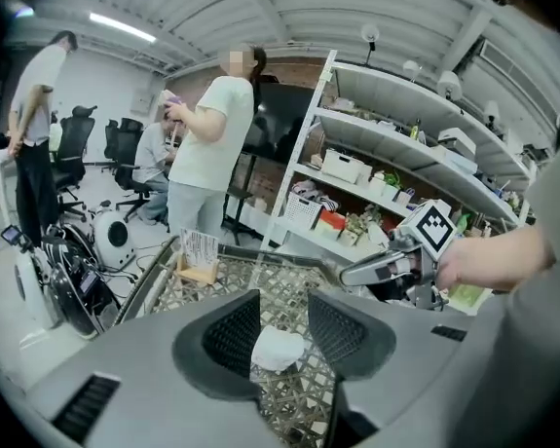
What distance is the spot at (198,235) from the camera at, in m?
0.290 m
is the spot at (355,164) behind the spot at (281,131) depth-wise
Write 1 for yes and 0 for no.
0
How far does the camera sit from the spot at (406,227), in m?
0.185 m
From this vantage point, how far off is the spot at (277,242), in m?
1.859 m
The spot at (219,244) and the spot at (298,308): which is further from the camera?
The spot at (219,244)
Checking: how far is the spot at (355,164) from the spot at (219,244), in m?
0.854 m
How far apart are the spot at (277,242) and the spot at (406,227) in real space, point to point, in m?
1.706 m
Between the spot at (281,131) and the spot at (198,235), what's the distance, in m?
1.191 m
